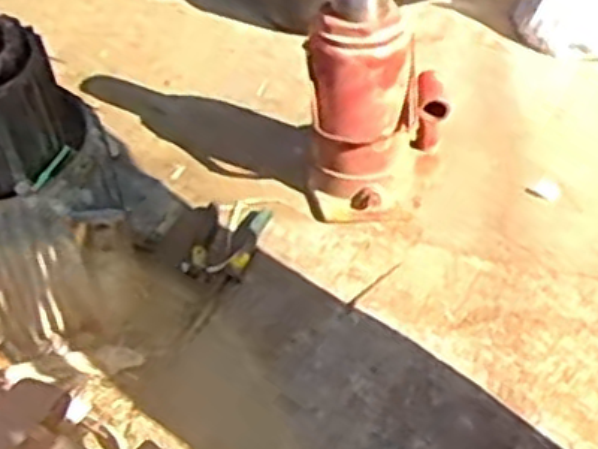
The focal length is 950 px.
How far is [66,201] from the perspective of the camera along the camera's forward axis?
99.5 centimetres

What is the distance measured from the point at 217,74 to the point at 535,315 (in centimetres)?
69.1

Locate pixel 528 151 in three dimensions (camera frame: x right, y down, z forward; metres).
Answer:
(0.315, -0.100, 1.298)

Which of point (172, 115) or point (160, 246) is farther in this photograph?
point (172, 115)

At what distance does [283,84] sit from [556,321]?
0.625 m

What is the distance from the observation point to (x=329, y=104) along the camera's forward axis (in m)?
1.113

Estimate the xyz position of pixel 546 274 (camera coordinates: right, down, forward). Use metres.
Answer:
(0.286, 0.058, 1.085)

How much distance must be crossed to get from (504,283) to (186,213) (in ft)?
1.368

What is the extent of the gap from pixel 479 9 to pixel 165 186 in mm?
639

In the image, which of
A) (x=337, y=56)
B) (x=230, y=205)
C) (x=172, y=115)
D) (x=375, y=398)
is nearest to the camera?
(x=375, y=398)

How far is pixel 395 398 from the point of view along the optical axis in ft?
3.205

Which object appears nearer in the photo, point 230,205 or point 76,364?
point 76,364

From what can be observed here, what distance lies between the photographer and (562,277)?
1078mm

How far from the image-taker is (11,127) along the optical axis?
95.2 cm

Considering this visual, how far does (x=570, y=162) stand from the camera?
1.262 metres

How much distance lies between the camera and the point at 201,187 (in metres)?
1.284

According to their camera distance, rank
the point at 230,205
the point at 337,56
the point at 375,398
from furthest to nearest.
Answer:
the point at 230,205 → the point at 337,56 → the point at 375,398

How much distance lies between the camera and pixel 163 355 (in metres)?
1.049

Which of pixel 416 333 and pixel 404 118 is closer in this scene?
pixel 416 333

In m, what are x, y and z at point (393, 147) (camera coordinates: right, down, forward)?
(0.117, -0.094, 1.165)

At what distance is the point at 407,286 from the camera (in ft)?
3.595

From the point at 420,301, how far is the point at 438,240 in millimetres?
97

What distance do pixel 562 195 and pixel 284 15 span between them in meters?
0.614
